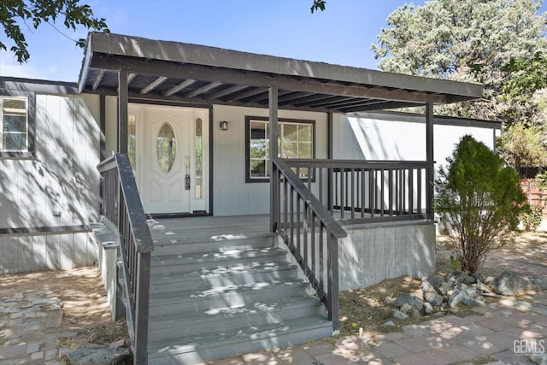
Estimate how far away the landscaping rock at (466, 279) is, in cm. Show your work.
Edges: (456, 277), (476, 279)
True span ~ 25.4 cm
Span in the image = sqrt((476 - 456)**2 + (279 - 277)**2) = 20 px
Focal length ~ 420 px
Distance = focal length * true span / span in the image = 420 * 25.4 / 20 = 533.4 cm
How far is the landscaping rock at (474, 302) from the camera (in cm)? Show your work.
Edges: (462, 300), (484, 305)
True span ~ 25.4 cm
Span in the image = sqrt((484 - 462)**2 + (305 - 300)**2) = 23 px
Distance = focal length * true span / span in the image = 420 * 25.4 / 23 = 463.8 cm
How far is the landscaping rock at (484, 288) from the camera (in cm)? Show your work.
Edges: (475, 284), (492, 293)
True span ~ 23.0 cm
Span in the image = sqrt((492 - 475)**2 + (293 - 284)**2) = 19 px
Distance = focal length * true span / span in the image = 420 * 23.0 / 19 = 508.4 cm
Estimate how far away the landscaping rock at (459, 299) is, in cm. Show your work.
Edges: (448, 307), (464, 291)
True span ~ 24.8 cm
Span in the image = sqrt((464 - 448)**2 + (307 - 291)**2) = 23 px
Distance = focal length * true span / span in the image = 420 * 24.8 / 23 = 452.9 cm
